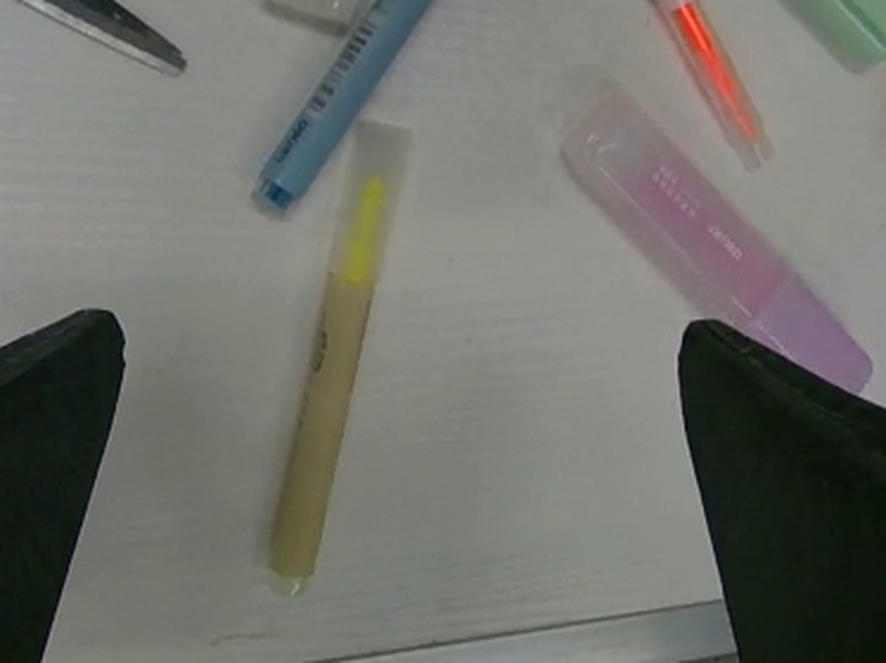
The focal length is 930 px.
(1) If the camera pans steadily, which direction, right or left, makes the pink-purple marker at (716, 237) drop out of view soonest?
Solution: left
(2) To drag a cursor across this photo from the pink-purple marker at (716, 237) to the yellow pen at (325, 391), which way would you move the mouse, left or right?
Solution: left
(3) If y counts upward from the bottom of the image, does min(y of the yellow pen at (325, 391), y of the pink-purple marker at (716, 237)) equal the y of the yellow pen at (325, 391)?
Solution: yes
